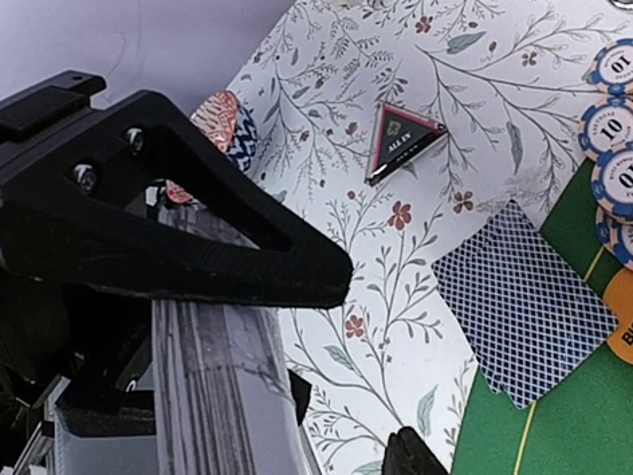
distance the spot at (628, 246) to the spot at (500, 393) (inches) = 3.7
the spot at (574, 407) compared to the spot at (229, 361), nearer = spot at (229, 361)
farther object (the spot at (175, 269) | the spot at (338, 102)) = spot at (338, 102)
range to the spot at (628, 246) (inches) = 6.9
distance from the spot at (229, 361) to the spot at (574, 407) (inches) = 6.8
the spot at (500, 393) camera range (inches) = 8.1
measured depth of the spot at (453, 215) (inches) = 10.4
